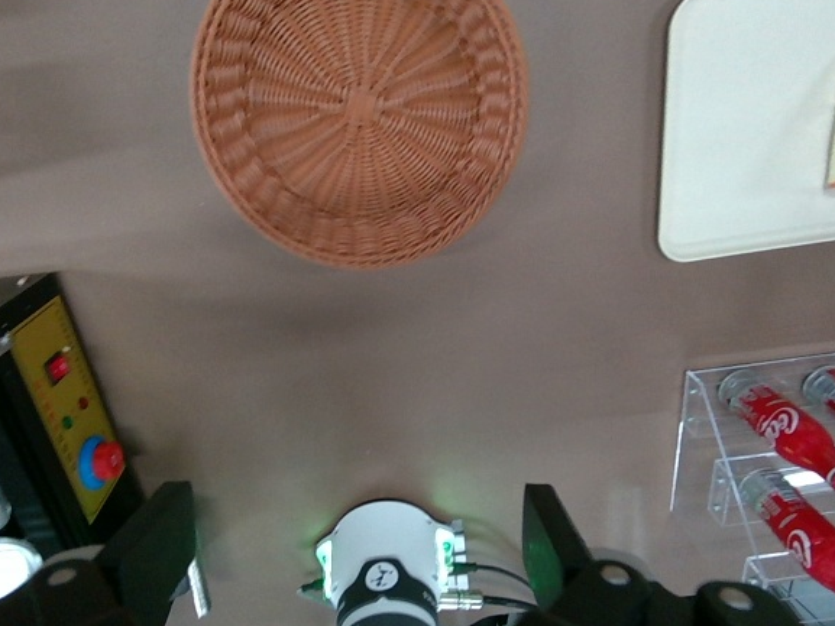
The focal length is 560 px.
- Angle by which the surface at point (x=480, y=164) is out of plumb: 34 deg
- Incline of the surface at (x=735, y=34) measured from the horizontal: 1 deg
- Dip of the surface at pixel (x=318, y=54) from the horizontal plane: 2 deg
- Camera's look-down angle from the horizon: 65 deg
